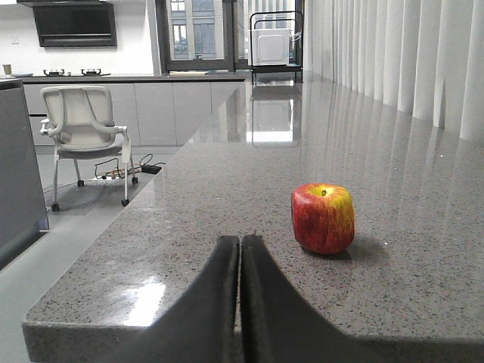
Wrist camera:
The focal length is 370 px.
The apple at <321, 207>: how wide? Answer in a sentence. Measured across, the apple at <321, 207> comes to 61 mm.
